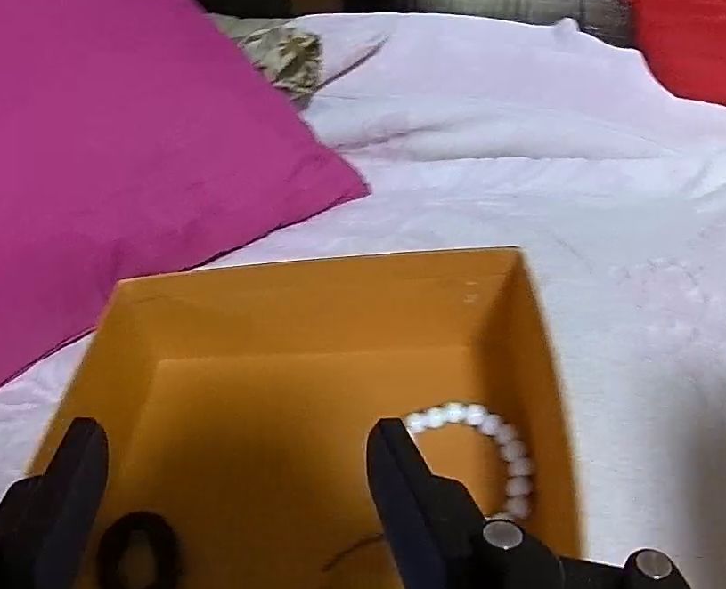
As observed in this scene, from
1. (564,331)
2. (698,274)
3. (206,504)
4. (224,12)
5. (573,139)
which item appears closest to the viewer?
(206,504)

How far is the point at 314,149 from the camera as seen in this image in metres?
0.435

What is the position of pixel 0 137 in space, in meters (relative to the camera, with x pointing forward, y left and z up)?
(0.284, 0.227, 0.104)

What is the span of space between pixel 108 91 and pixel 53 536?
34.7cm

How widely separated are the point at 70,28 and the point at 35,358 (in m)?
0.251

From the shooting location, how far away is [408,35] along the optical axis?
0.549 m

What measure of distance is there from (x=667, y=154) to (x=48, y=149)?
53.0 cm

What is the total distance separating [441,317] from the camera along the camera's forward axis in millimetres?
273

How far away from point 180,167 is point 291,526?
9.78 inches

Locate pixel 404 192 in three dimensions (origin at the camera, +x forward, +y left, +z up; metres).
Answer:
(0.456, -0.037, 0.085)

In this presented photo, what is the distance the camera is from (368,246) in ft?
1.255

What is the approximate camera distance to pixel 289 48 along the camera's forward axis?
0.473 m

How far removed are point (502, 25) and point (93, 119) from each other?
47.4cm

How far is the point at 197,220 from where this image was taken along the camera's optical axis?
1.156 feet

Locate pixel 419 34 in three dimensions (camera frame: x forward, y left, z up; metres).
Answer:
(0.551, -0.073, 0.281)

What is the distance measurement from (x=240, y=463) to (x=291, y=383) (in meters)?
0.053

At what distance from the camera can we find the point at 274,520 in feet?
0.721

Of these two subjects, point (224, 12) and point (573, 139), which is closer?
point (573, 139)

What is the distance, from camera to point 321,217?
43.0 centimetres

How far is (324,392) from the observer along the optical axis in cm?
27.1

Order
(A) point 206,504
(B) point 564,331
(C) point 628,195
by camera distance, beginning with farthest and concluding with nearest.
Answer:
(C) point 628,195, (B) point 564,331, (A) point 206,504

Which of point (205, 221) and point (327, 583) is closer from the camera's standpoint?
point (327, 583)

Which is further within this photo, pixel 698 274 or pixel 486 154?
pixel 486 154
